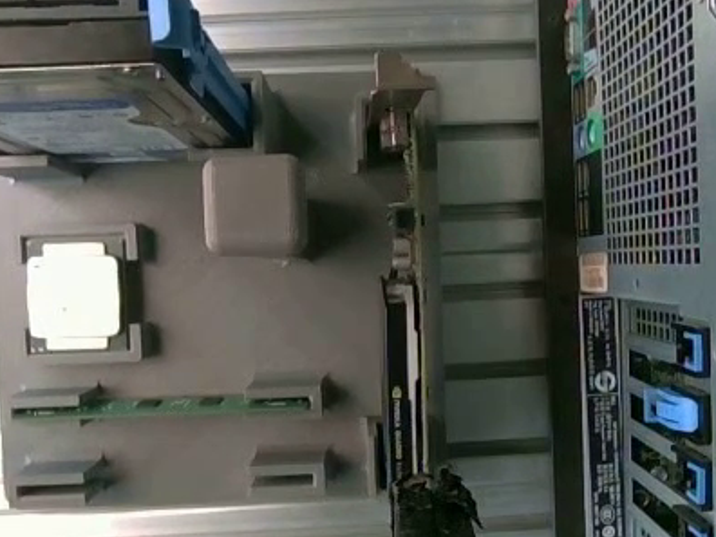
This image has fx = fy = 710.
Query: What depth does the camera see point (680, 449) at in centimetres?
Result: 22.0 cm.
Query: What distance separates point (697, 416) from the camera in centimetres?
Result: 21.0 cm.
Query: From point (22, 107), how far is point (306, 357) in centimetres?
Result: 17.1 cm.
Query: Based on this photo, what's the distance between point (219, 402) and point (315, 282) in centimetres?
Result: 7.3 cm.
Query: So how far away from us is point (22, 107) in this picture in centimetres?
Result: 23.7 cm.
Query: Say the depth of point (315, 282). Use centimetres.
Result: 35.2 cm.
